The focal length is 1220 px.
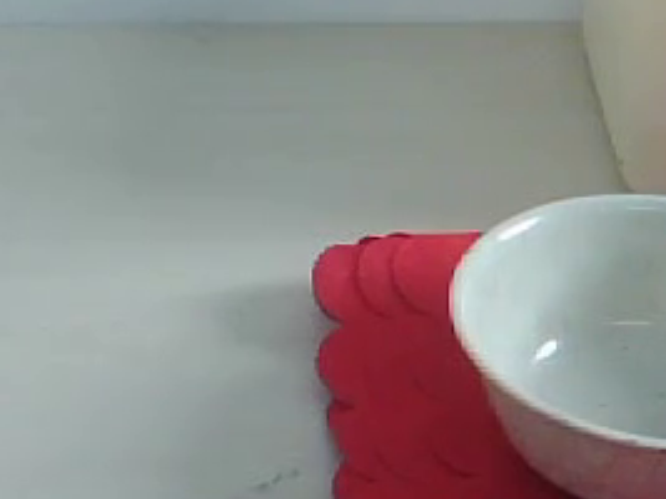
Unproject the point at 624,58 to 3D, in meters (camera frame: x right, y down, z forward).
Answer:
(0.118, -0.078, 0.491)

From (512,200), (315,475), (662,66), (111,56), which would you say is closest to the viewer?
(315,475)

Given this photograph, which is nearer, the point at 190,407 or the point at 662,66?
the point at 190,407

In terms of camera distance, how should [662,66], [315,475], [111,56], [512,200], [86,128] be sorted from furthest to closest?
[111,56] > [86,128] > [512,200] > [662,66] > [315,475]

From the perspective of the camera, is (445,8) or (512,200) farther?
(445,8)

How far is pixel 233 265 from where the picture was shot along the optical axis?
1.544 ft

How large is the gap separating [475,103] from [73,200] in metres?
0.191

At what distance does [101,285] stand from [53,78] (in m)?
0.180

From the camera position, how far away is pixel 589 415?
0.377m

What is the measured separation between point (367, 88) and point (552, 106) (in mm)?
89

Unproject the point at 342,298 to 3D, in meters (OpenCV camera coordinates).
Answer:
(0.004, 0.017, 0.427)

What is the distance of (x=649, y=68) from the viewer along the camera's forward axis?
0.464m

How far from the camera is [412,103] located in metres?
0.581

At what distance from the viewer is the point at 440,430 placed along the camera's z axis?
14.80 inches

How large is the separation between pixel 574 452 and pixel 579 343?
0.298 feet

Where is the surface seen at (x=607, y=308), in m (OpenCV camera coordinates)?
(0.090, 0.019, 0.397)

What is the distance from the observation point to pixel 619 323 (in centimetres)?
39.9

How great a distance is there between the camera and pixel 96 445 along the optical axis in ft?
1.281

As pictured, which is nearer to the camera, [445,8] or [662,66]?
[662,66]

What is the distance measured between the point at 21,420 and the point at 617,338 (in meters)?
0.193

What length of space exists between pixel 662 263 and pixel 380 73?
9.92 inches

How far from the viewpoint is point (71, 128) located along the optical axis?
56.7 cm

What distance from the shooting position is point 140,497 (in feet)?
1.217
